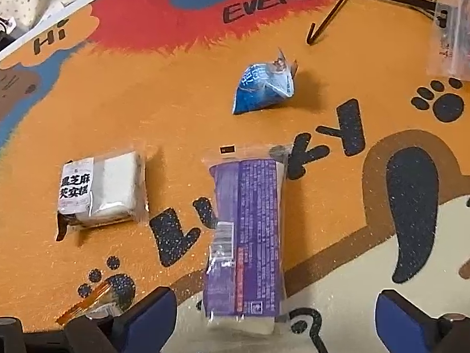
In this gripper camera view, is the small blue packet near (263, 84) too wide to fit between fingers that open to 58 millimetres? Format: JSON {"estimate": false}
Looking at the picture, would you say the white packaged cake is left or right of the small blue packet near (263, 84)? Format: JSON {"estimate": "left"}
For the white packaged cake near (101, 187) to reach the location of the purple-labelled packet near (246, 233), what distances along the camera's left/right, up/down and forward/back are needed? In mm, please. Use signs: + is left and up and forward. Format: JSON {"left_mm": -112, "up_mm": -28, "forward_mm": -48}
